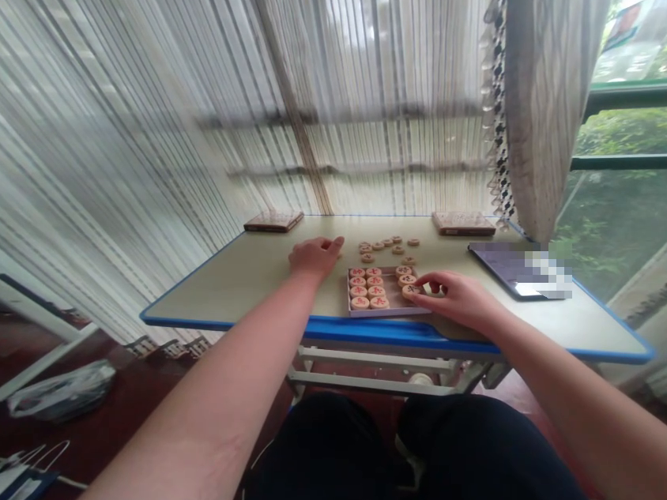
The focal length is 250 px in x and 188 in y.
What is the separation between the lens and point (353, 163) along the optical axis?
1.763 feet

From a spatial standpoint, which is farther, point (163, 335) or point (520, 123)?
point (163, 335)

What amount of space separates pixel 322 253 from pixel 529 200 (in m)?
0.413

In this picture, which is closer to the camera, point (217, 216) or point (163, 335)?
point (217, 216)

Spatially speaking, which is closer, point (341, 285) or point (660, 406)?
point (341, 285)

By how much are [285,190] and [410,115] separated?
14.70 inches

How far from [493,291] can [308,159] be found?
51.7cm

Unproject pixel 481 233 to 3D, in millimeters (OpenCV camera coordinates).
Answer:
(334, -51, 533)

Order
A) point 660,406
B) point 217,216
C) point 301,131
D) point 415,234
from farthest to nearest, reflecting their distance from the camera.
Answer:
point 660,406
point 217,216
point 415,234
point 301,131

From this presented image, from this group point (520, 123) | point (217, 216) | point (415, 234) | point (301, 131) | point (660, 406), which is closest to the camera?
point (520, 123)

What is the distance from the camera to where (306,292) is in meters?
0.356

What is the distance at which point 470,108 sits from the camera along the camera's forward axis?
1.392ft

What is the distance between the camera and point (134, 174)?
1.960 ft

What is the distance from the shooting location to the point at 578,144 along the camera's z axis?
3.929m

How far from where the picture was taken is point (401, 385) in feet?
2.480

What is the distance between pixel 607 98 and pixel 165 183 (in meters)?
0.932

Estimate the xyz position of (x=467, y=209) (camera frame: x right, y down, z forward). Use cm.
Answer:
(35.3, -14.0, 61.3)

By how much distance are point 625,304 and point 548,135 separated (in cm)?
76.0

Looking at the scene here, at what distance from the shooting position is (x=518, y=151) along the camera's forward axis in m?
0.382

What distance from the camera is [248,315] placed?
0.309 metres

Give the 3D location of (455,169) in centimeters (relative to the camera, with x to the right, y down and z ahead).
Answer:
(28.1, -24.7, 53.0)

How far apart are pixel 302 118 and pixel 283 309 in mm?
498

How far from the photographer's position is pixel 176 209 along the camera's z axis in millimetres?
644
